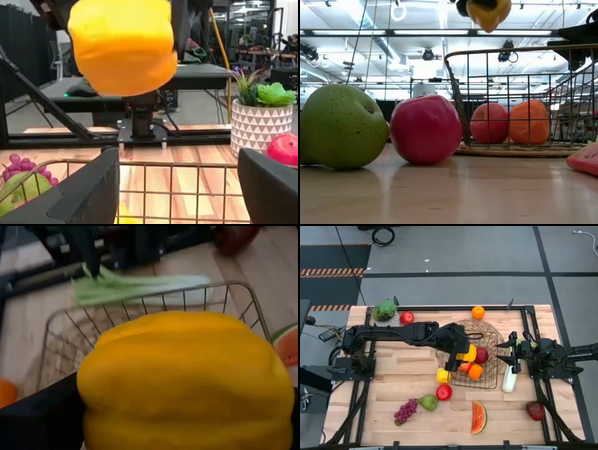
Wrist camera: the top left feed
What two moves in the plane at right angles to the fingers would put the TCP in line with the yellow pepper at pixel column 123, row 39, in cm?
left: 3.2 cm, up: 3.1 cm

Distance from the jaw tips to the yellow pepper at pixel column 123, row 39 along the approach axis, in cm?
9.2 cm

